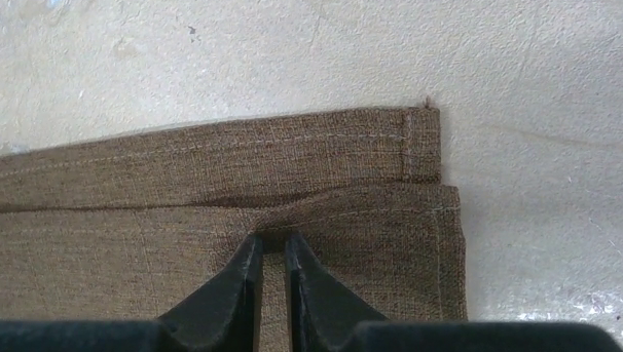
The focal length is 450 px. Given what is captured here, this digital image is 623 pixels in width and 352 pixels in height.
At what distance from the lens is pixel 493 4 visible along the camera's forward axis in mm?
125

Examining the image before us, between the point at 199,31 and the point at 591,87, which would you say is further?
the point at 199,31

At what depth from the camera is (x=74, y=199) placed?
0.168m

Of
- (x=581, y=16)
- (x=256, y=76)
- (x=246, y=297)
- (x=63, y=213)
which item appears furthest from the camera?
(x=63, y=213)

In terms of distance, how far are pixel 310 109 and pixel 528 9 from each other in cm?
6.5

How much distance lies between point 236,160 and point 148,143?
35 millimetres

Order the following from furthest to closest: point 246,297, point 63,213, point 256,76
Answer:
point 63,213 → point 256,76 → point 246,297

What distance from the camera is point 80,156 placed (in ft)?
0.538

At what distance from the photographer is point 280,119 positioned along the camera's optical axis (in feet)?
0.471

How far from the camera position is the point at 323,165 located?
142 millimetres

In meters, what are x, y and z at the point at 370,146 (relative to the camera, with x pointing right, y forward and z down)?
(0.017, 0.137, -0.009)

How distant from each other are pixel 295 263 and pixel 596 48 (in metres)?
0.096

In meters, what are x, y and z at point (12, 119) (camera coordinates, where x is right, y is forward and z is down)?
(-0.120, 0.171, -0.023)

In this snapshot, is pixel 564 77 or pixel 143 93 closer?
pixel 564 77

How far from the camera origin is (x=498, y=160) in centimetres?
13.3

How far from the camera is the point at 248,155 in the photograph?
0.482 ft

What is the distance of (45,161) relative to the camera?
0.553 feet

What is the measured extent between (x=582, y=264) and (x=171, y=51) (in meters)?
0.143

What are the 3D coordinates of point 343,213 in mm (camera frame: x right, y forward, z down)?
(10, 142, 12)

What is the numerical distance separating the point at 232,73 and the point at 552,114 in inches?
3.73

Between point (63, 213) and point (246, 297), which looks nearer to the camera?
point (246, 297)

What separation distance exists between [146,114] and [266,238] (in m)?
0.062

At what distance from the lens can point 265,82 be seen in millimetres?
144
